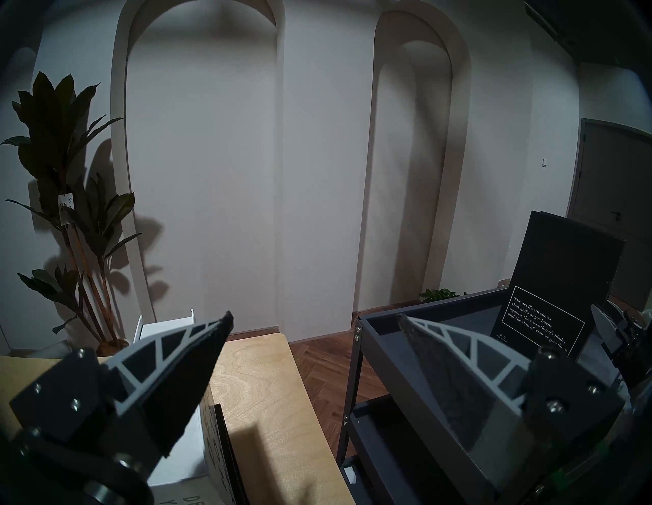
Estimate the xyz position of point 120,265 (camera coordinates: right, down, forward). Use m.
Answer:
(-0.999, 0.073, 1.135)

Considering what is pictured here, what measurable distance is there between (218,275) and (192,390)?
1559mm

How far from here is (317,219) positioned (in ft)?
4.653

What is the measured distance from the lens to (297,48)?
3.576 feet

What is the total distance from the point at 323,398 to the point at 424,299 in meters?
1.331

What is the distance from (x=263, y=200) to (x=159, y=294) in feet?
2.816

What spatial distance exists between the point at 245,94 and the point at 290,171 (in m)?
0.487

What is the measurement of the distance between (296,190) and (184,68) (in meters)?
0.862

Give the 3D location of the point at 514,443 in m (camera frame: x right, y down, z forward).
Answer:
(0.051, 0.050, 0.049)

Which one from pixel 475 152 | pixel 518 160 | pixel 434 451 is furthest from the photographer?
pixel 518 160

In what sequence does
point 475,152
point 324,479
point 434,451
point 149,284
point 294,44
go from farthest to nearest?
point 475,152, point 149,284, point 294,44, point 324,479, point 434,451

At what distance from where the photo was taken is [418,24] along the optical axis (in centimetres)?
140.3

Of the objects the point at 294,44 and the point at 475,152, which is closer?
the point at 294,44

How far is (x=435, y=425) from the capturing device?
0.259m

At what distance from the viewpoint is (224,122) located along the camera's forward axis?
1.261m

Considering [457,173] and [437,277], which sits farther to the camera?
[437,277]

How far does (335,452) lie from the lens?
0.925 metres

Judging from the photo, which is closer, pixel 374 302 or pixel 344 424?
pixel 344 424

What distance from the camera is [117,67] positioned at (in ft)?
2.917

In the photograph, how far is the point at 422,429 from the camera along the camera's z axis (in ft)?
0.930

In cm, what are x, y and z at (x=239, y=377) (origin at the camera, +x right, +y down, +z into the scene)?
(-15.0, 24.1, 45.1)

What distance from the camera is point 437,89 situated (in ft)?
5.272

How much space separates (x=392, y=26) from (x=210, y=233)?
68.78 inches
